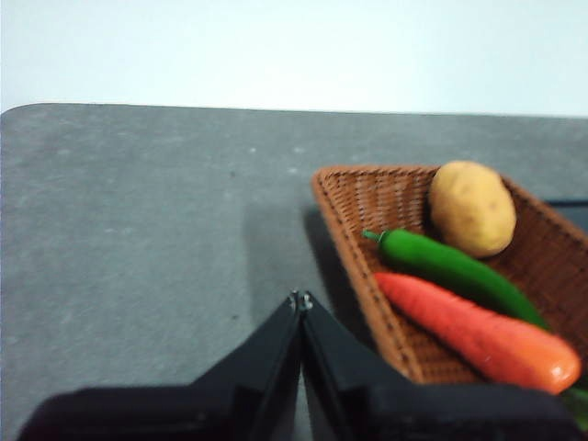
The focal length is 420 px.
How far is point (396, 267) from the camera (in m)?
0.34
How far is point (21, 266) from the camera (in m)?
0.33
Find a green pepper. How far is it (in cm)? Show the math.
Location: (451, 272)
Opposite edges: (362, 234), (532, 303)
Span in pixels = √((532 − 362)² + (303 − 234)²) = 183 px
Real span ≈ 13.5 cm
Distance from the camera = focal length × real span / span in pixels = 420 × 13.5 / 183 = 31.0 cm
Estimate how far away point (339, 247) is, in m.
0.28
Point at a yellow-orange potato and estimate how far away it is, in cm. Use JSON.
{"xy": [472, 209], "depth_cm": 34.3}
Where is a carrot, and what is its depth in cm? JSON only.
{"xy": [478, 334], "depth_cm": 24.9}
